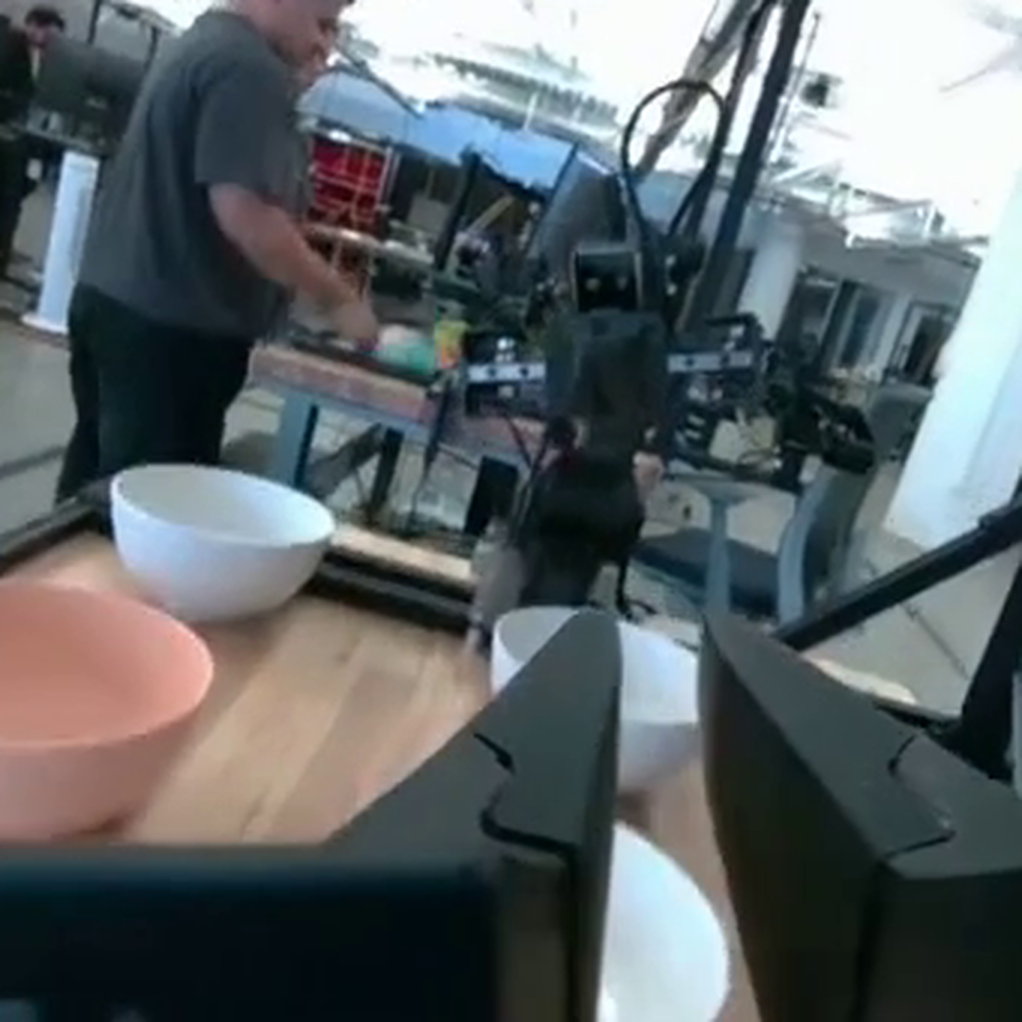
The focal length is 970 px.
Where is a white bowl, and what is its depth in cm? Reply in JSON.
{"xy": [202, 555], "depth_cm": 61.9}
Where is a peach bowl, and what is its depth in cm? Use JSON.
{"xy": [16, 690], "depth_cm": 47.8}
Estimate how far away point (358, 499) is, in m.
2.592
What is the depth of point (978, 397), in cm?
428.2
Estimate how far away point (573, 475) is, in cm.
74.0
